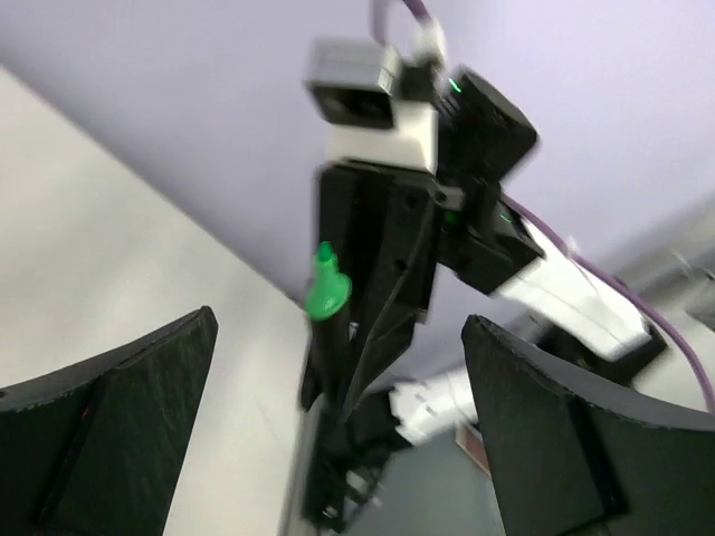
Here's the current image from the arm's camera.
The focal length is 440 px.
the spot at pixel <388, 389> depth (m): 0.603
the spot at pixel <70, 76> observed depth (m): 0.650
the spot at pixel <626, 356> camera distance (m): 0.439
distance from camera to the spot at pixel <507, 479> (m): 0.106
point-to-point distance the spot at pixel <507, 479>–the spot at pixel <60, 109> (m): 0.821
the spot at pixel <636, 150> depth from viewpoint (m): 0.659
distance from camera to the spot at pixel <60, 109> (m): 0.681
